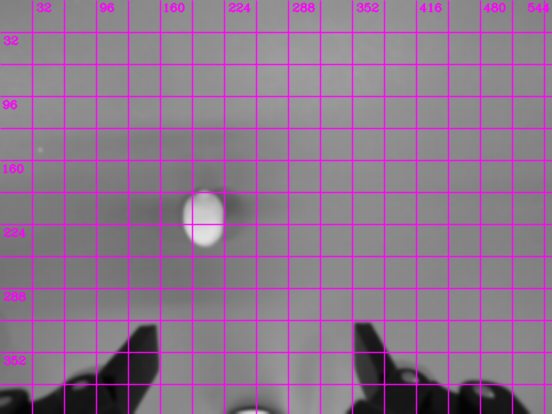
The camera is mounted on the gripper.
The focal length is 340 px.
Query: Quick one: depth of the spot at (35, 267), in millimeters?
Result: About 576 mm.
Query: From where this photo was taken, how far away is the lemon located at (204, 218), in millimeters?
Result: About 507 mm.
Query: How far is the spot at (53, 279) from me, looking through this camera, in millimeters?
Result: About 585 mm.
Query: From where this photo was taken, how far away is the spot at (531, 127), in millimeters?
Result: About 527 mm.
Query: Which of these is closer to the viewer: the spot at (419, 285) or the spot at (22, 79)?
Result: The spot at (22, 79).
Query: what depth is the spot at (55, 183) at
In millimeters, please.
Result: About 531 mm.
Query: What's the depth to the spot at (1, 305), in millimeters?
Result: About 598 mm.
